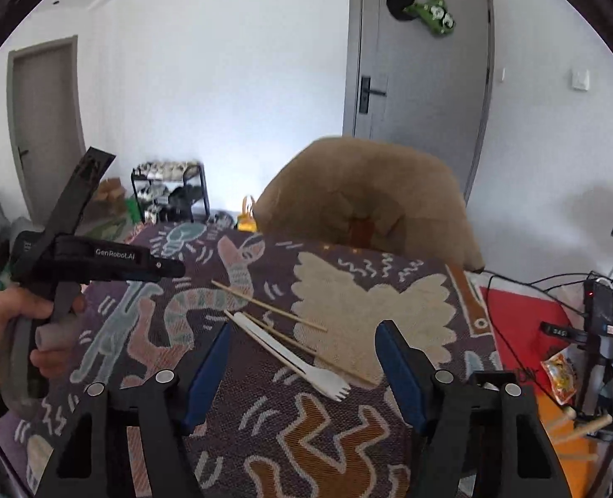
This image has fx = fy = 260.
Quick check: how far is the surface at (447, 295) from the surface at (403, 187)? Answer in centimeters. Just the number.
27.9
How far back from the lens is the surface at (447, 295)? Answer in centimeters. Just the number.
36.7
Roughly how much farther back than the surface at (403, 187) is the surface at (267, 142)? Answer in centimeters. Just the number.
103.1
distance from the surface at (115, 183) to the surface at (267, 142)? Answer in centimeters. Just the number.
172.8
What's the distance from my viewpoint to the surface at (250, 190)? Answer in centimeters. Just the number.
181.0
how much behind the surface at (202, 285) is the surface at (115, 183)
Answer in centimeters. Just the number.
164.6
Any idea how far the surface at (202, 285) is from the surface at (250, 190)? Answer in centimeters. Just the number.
153.8
